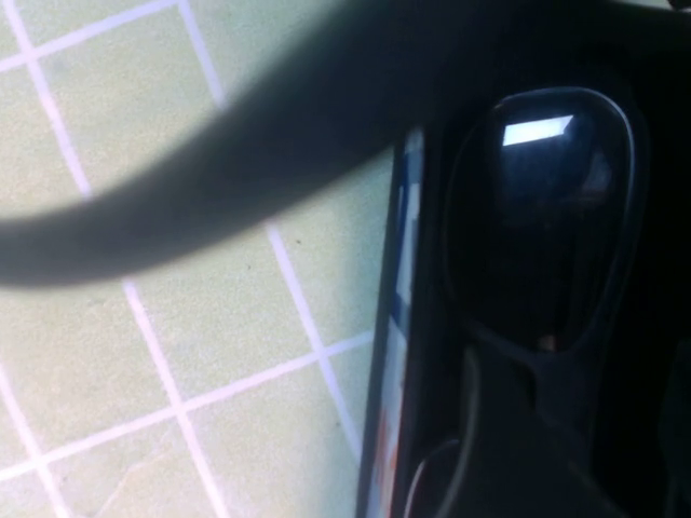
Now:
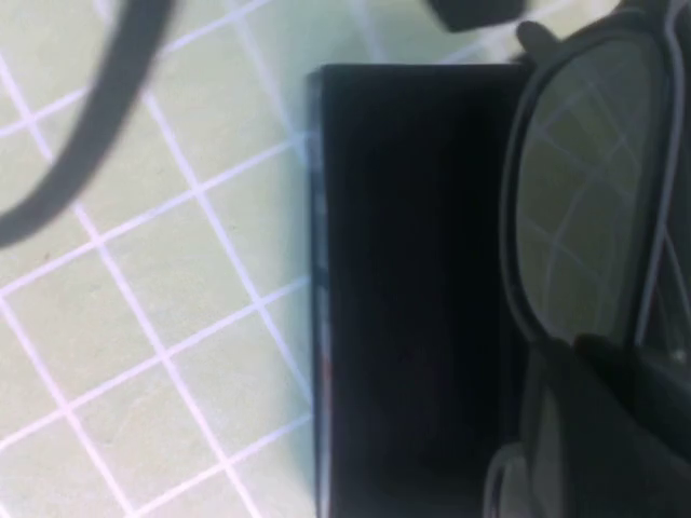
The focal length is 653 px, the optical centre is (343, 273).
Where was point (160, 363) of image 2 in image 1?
[173, 418]
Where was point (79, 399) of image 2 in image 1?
[58, 451]
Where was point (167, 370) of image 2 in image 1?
[182, 430]
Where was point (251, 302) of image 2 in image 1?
[310, 350]
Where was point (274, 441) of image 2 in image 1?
out of view
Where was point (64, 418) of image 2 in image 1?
[34, 472]
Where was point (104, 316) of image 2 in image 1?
[104, 343]
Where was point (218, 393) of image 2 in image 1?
[248, 470]
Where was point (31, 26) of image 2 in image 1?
out of view
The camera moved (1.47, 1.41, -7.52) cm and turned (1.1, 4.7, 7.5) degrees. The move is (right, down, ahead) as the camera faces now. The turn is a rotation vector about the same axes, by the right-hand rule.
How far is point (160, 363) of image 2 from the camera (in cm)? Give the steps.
Same point in image 1: (173, 418)
Lens distortion: small
Without the rotation = (173, 418) rotated by (-1.1, -4.7, -7.5) degrees = (136, 460)
Shift in y = 460 - 363 = 97 px
Pixels from centre = 460 - 273 = 187 px
Depth = (focal length · move down - pixels from centre · move ahead) / shift = (653 · 1.41 - 187 · (-7.52)) / 97 = (920.73 - (-1406.24)) / 97 = 2326.97 / 97 = 24.0 cm
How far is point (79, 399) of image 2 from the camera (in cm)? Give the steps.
Same point in image 1: (58, 451)
Lens distortion: small
Without the rotation = (58, 451) rotated by (-1.1, -4.7, -7.5) degrees = (18, 513)
Shift in y = 513 - 399 = 114 px
Pixels from centre = 513 - 273 = 240 px
Depth = (focal length · move down - pixels from centre · move ahead) / shift = (653 · 1.41 - 240 · (-7.52)) / 114 = (920.73 - (-1804.8)) / 114 = 2725.53 / 114 = 23.9 cm
